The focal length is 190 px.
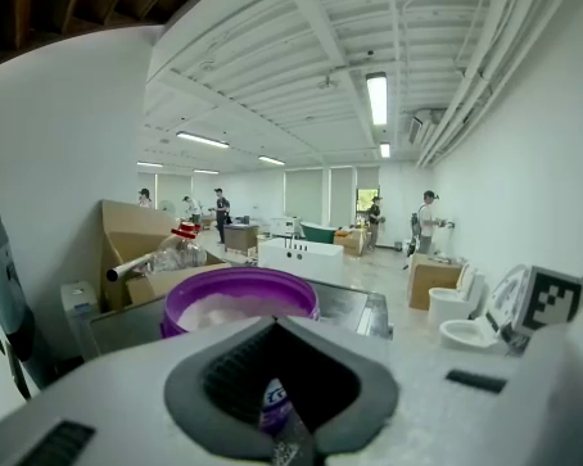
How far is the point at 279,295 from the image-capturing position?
267mm

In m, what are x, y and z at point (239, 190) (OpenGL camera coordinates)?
(-1.369, 1.119, -4.898)

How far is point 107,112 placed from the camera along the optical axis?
764 millimetres

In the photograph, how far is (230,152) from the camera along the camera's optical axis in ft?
13.782

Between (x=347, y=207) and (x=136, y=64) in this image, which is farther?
(x=347, y=207)

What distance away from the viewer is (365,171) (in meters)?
4.700

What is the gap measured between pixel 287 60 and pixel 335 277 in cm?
303.3

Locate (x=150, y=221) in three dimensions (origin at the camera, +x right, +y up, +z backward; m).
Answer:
(-0.953, 0.069, -1.123)

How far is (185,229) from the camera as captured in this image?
0.801 m

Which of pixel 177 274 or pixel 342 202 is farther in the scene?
pixel 342 202

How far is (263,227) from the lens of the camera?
5.031 m

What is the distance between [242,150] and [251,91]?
2.301 m

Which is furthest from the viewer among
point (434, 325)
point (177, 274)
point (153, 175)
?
point (153, 175)

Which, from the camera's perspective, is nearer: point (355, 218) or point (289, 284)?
point (289, 284)

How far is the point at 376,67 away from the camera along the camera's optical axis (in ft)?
4.569

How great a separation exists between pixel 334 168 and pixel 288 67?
129.87 inches

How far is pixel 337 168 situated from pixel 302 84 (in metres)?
3.021

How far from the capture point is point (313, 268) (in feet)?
10.275

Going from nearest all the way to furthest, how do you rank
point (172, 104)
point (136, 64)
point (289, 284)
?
point (289, 284), point (136, 64), point (172, 104)

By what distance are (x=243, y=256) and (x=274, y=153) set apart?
2592mm

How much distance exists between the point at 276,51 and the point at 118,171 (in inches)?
69.52

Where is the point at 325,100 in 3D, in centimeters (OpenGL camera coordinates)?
(51.0, 186.4, -238.6)

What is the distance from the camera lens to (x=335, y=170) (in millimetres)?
4775
